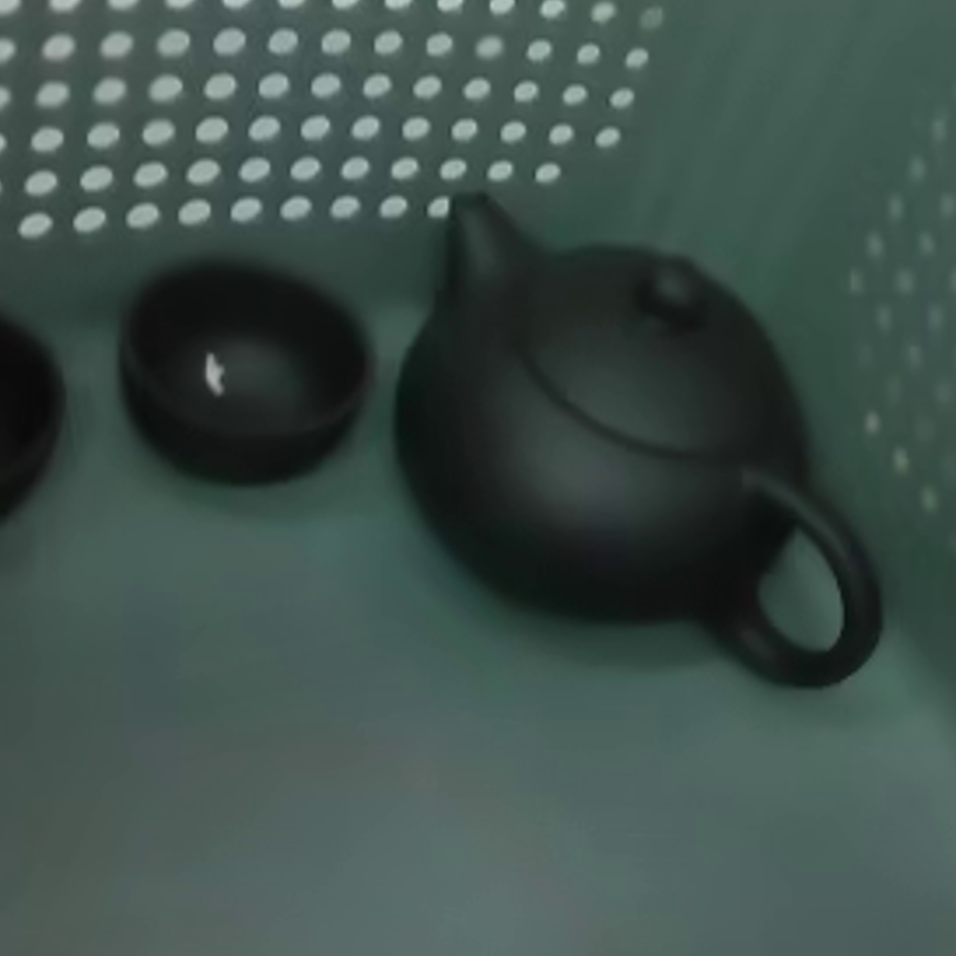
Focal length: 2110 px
**Question:** Quick one: is the black teapot under 0.07 m wide? True or false?
**Answer:** False

**Question:** How much distance separates the camera from the black teapot, in metres?
**Answer:** 0.390 m

